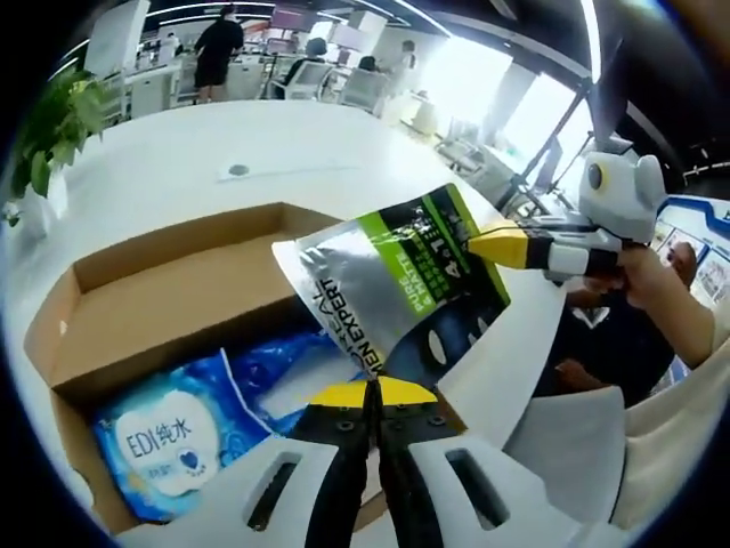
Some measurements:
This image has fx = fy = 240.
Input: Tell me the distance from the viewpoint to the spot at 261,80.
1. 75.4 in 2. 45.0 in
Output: 1
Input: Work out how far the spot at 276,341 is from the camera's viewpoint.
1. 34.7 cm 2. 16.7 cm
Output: 2
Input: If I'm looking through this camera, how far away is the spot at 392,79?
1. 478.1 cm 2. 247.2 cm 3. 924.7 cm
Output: 2
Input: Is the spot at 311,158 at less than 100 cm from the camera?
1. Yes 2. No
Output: 1
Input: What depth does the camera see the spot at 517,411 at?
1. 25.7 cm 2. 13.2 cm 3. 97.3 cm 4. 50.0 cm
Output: 1
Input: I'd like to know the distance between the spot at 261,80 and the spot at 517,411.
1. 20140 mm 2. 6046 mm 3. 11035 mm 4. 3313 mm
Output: 4
